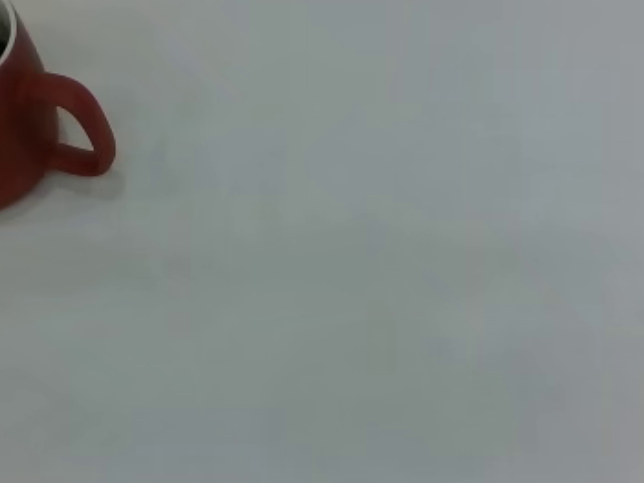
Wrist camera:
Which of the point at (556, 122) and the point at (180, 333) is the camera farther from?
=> point at (556, 122)
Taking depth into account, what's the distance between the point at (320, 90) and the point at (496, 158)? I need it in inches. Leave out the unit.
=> 4.1
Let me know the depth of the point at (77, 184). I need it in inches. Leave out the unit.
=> 22.8
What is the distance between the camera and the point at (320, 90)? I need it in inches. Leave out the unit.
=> 24.7
